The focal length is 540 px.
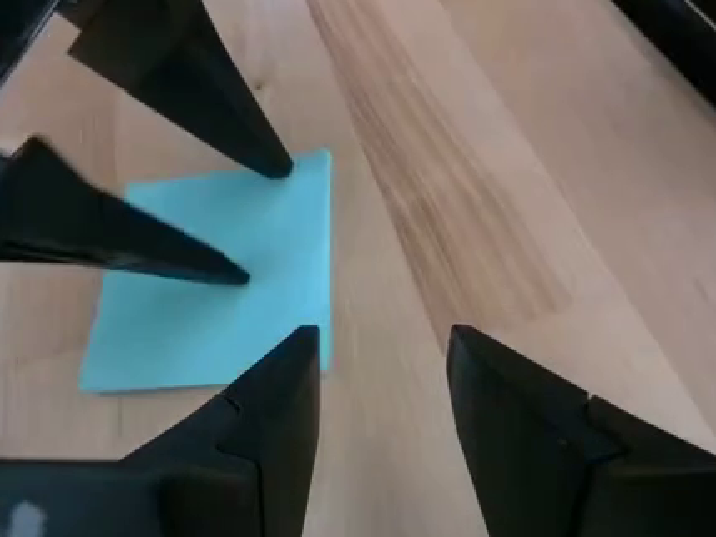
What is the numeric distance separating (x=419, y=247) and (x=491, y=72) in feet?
0.231

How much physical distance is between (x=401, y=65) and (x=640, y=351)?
0.124 meters

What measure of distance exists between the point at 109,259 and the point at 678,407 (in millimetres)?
136

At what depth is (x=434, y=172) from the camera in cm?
16.9

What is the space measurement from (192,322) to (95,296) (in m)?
0.042

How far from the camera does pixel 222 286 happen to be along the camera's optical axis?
168 mm

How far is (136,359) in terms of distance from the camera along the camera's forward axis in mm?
162

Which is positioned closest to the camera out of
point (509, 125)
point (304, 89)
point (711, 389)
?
point (711, 389)

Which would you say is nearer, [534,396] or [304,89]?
[534,396]

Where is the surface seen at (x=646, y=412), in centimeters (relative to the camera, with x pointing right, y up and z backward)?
(6.3, -3.2, -12.3)

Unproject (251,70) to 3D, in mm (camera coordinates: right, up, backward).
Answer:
(-44, 81, -217)

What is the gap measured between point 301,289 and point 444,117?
7.4cm

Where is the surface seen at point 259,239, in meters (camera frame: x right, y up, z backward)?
(-0.032, 0.009, -0.173)

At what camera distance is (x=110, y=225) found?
0.417 feet

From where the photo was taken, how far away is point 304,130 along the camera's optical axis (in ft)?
0.629

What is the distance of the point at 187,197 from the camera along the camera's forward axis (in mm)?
191

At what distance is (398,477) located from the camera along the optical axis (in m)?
0.128

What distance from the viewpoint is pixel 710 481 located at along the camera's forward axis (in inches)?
1.71

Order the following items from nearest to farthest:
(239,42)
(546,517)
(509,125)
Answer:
(546,517), (509,125), (239,42)

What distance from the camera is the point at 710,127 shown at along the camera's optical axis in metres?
0.153

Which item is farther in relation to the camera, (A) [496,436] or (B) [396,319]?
(B) [396,319]

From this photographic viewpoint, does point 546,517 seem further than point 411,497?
No

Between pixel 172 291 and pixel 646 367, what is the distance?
13.4 centimetres
